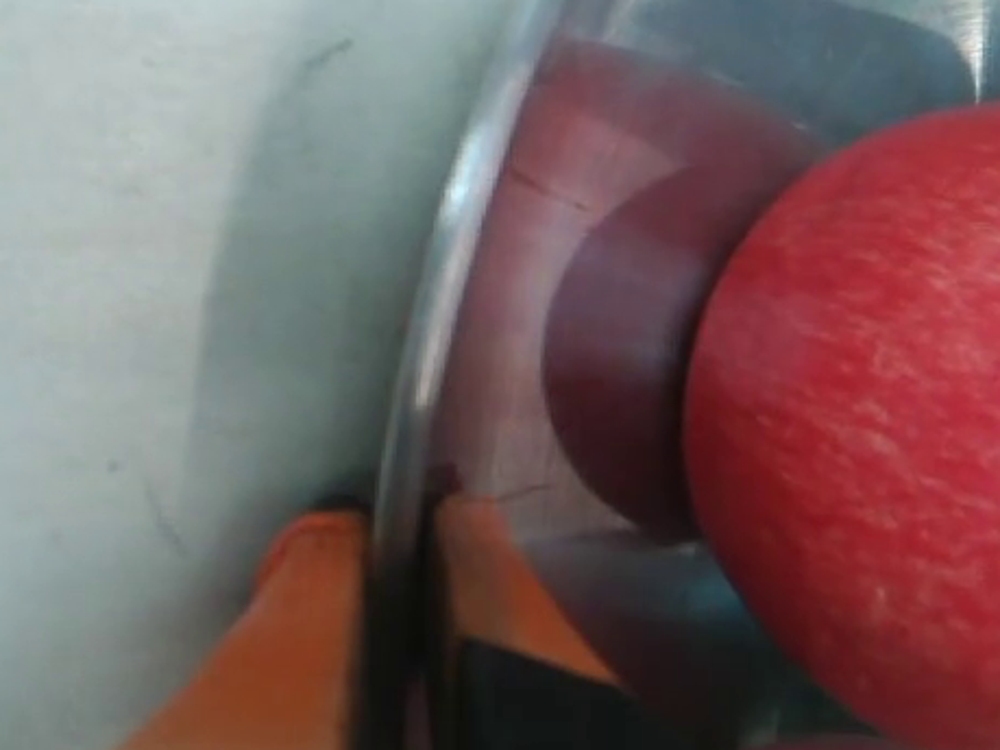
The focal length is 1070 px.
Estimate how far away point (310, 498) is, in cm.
11.8
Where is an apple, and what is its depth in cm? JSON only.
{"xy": [889, 402], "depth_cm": 10.2}
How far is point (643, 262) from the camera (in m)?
0.120
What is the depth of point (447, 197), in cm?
11.3
